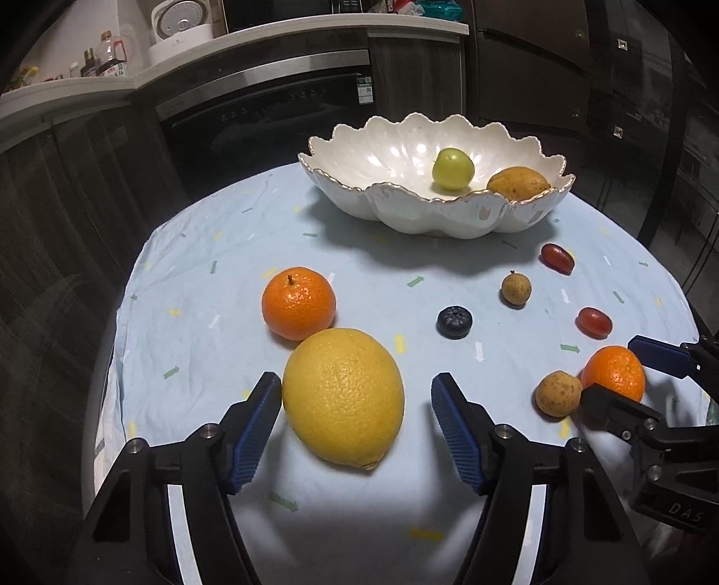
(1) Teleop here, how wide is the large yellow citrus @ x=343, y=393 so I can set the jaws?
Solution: 49 millimetres
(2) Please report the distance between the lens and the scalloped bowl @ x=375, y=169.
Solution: 327 millimetres
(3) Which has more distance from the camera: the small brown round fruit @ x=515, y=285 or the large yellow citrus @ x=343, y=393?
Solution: The small brown round fruit
